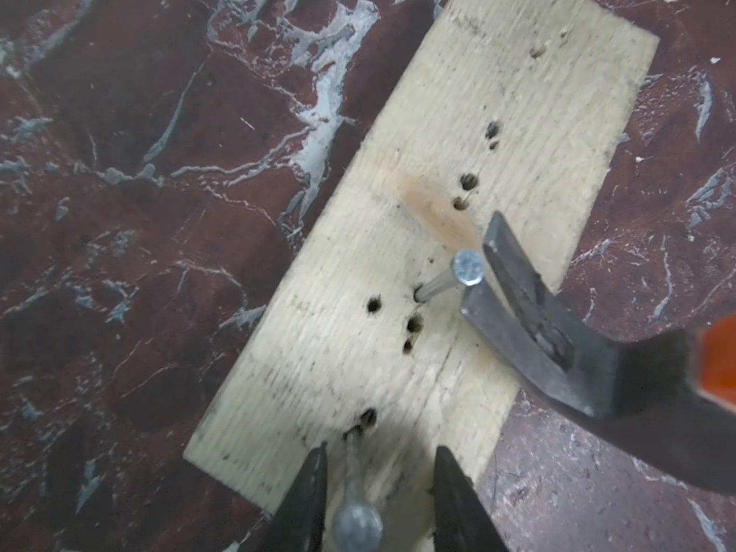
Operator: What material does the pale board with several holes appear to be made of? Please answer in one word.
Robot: Wood
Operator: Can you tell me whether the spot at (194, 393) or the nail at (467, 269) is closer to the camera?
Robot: the nail at (467, 269)
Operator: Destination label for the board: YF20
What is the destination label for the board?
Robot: YF20
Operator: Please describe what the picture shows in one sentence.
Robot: A claw hammer is positioned at a nail in a pale wooden board with several holes, while another nail stands near the dark gripper fingers, all above a dark red surface with pale veining.
